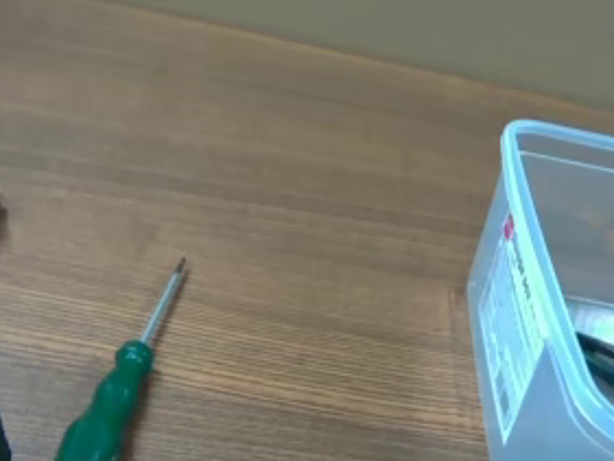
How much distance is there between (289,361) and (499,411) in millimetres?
93

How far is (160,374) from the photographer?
30.8 centimetres

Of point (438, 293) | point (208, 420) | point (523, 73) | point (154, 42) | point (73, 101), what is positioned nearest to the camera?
point (208, 420)

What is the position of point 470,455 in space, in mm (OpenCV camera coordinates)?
(69, 94, 302)

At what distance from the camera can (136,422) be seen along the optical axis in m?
0.29

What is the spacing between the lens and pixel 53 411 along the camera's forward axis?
0.29 meters

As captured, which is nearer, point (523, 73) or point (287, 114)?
point (287, 114)

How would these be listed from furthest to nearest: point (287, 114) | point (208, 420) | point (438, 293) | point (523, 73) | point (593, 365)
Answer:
point (523, 73) → point (287, 114) → point (438, 293) → point (593, 365) → point (208, 420)

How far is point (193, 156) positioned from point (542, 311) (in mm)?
260

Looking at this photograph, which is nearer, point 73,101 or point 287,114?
point 73,101

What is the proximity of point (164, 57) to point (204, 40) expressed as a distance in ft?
0.17

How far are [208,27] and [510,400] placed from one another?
0.43m

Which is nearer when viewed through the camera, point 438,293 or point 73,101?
point 438,293

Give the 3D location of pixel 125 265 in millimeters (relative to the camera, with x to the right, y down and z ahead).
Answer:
(-88, 16, 355)

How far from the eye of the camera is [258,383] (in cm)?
31.3

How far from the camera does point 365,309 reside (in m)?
0.36

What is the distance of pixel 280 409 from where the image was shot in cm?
30.4

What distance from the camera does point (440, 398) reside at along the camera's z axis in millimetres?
322

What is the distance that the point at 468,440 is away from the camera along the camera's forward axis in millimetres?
308

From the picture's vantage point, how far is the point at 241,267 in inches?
14.48

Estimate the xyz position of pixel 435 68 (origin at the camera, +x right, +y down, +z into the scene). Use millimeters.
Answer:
(113, -142, 608)

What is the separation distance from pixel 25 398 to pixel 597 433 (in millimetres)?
210

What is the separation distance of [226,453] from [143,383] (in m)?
0.05
